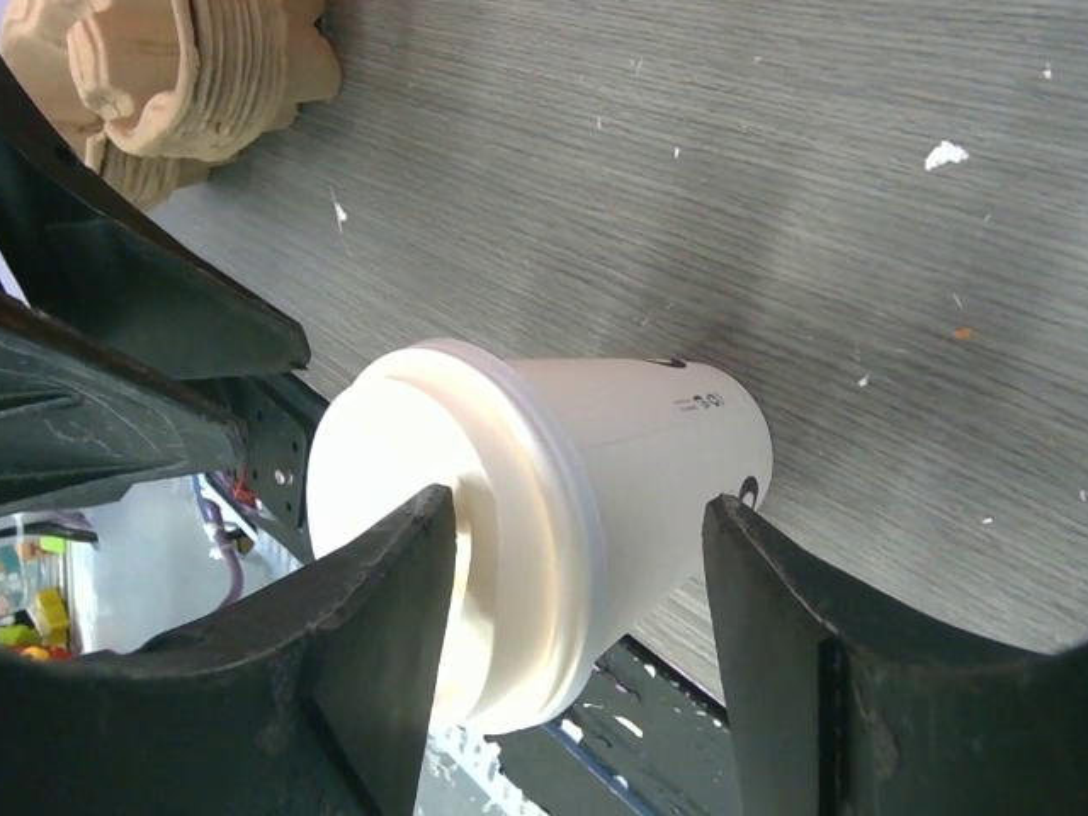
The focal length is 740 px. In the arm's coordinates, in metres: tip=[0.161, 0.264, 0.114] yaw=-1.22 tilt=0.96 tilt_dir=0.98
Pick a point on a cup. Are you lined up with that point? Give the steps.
Cup: at (583, 451)
Going straight down, the gripper lands at: (578, 506)
Offset right in the image ~ -0.004 m
Offset up in the image ~ 0.010 m
Image right, in the arm's axes = (cos(yaw), sin(yaw)) = (cos(-1.22), sin(-1.22)) = (0.344, -0.939)
Image up, in the arm's axes = (-sin(yaw), cos(yaw)) = (0.939, 0.344)
Move = offset right * image right + offset up * image up = -0.004 * (0.344, -0.939) + 0.010 * (0.939, 0.344) = (0.008, 0.007) m
New position = tip + move = (0.161, 0.264) + (0.008, 0.007) = (0.169, 0.271) m
Distance to move = sqrt(0.008**2 + 0.007**2) = 0.011 m
Lined up (within 0.02 m)? 0.011 < 0.02, so yes
